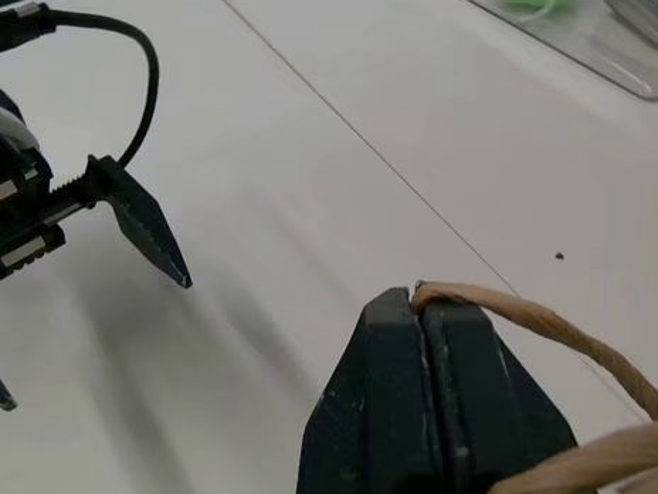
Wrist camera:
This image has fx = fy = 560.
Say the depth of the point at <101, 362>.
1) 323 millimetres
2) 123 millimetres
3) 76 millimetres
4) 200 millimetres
1
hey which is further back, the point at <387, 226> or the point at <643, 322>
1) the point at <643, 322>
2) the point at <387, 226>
2
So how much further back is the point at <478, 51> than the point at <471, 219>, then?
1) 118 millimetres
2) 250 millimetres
1
